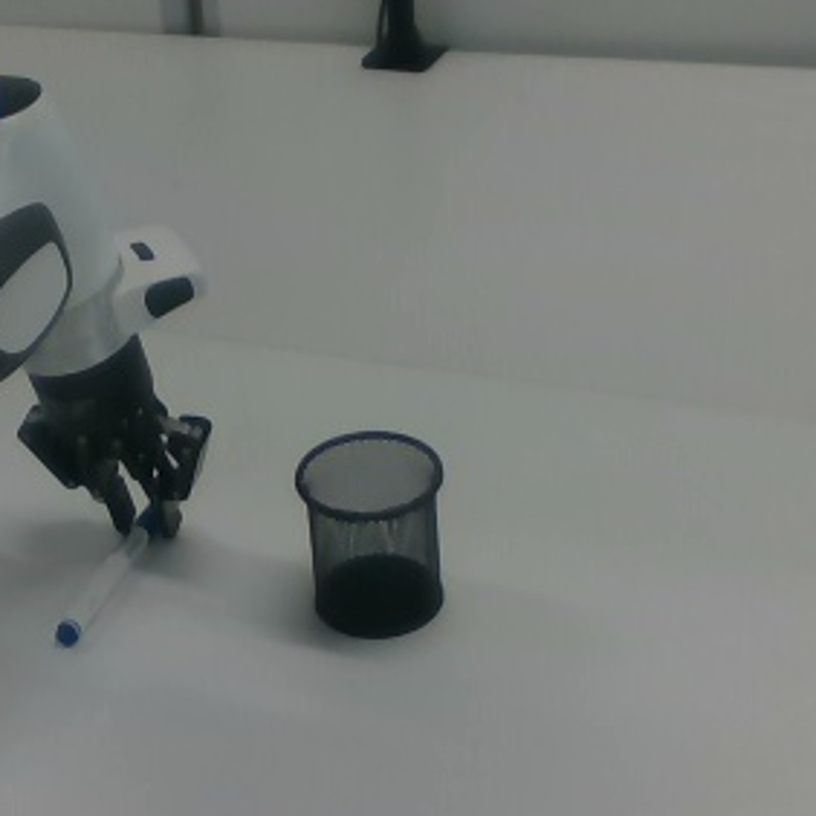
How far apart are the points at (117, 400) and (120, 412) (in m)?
0.01
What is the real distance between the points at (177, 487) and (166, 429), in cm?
4.7
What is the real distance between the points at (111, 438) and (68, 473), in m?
0.07
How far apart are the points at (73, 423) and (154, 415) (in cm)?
5.7
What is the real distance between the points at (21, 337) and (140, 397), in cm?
16.2
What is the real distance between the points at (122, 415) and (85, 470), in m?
0.08
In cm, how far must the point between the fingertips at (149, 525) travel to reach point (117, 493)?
3.4
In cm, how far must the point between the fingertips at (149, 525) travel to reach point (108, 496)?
4.0
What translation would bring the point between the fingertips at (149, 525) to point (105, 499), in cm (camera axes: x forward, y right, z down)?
-2.1, -2.9, -1.9
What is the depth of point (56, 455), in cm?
118.1
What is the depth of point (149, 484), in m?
1.16
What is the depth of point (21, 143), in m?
0.96
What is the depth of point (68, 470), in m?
1.19
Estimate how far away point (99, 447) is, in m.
1.15
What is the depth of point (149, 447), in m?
1.14
